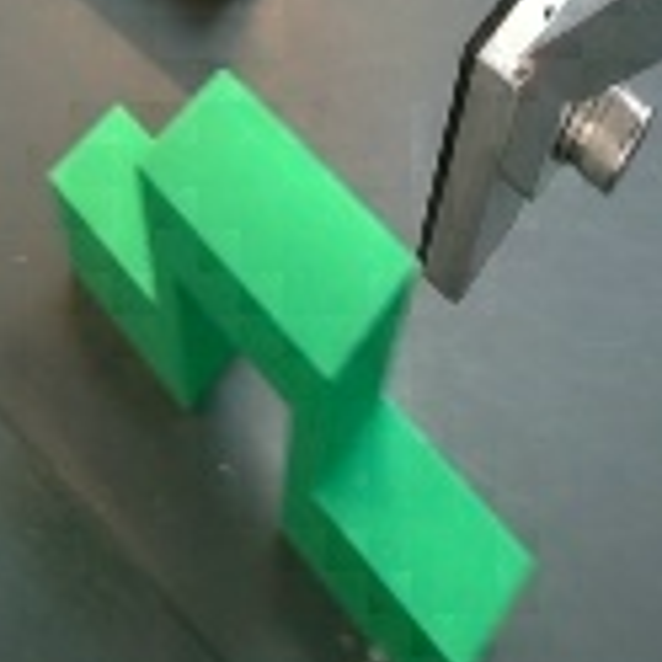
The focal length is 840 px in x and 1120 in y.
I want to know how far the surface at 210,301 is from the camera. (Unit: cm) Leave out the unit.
20.4
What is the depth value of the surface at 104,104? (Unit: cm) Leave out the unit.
31.8
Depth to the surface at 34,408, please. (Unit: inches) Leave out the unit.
10.8
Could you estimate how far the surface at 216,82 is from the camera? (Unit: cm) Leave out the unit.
20.1
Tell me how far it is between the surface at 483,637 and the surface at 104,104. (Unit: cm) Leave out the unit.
20.3
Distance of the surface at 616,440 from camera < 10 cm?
Nope
